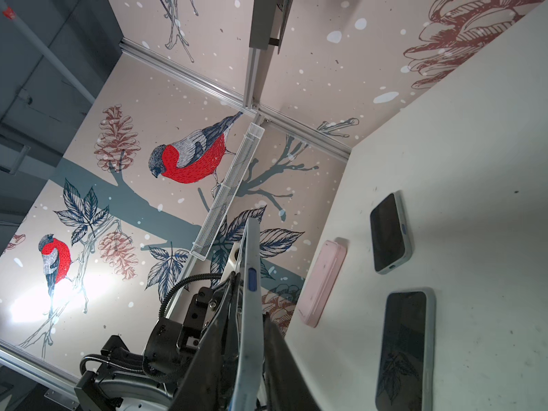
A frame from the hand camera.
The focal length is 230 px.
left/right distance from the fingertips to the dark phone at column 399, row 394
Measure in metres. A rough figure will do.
0.19 to the right

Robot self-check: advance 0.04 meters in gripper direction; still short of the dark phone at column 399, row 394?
Yes.

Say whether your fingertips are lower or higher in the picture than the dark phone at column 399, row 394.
Higher.

